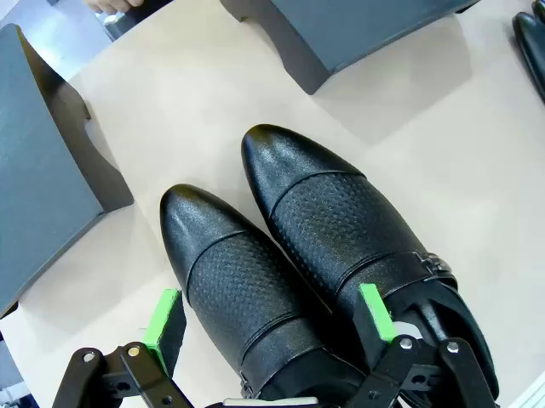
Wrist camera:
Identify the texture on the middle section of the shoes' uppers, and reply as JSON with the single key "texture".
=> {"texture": "woven"}
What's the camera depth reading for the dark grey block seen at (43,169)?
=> approx. 7.8 inches
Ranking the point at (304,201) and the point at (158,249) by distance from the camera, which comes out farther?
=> the point at (158,249)
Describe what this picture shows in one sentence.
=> A gripper with bright green pads is positioned over a pair of black leather shoes on a pale tabletop, with dark grey box-like objects nearby.
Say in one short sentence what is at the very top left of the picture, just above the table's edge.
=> It is part of a person's hand.
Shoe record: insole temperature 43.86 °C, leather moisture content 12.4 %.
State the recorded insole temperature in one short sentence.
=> The recorded insole temperature is 43.86 °C.
